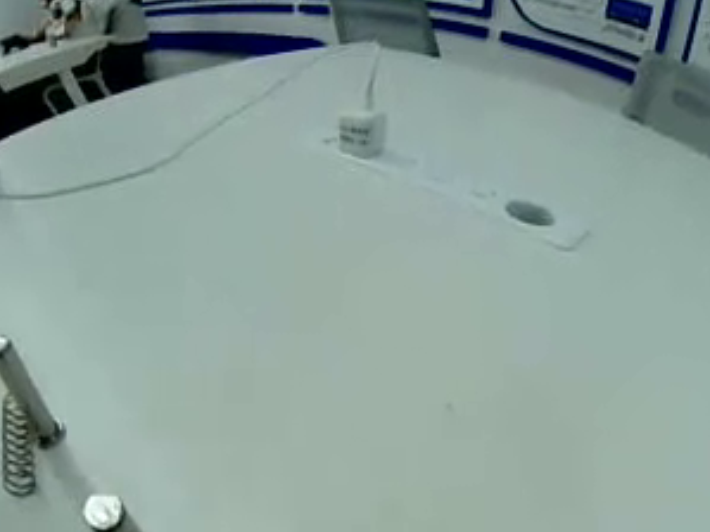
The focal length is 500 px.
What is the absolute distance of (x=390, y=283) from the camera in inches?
11.52

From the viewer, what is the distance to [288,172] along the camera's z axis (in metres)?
0.427

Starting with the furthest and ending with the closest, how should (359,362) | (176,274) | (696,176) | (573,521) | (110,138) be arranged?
1. (696,176)
2. (110,138)
3. (176,274)
4. (359,362)
5. (573,521)

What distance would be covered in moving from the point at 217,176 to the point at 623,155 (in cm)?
49.1

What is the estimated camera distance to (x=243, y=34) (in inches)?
117.57

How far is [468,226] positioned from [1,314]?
32.5 cm

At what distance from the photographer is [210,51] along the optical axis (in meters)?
3.253

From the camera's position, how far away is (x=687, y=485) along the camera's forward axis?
0.177m

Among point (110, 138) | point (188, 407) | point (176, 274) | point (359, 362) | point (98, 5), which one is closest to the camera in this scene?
point (188, 407)

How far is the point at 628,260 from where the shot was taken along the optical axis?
1.125ft

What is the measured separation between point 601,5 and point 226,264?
1.952 m

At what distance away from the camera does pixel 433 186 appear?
415 mm

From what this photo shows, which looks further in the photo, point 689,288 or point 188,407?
point 689,288

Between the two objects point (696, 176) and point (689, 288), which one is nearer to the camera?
point (689, 288)

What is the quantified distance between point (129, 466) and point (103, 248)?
191 mm

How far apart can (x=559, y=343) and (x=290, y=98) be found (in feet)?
1.679

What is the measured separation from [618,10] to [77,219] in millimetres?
1961

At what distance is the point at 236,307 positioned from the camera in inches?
10.58

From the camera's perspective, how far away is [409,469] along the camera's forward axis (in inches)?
7.32

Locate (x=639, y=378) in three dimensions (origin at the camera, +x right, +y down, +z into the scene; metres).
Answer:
(0.154, 0.054, 0.235)

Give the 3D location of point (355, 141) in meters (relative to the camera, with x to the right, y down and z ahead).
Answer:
(-0.001, -0.113, 0.445)

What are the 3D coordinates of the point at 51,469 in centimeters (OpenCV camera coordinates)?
(-13.4, 7.9, 17.6)

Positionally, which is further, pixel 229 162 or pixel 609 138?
pixel 609 138
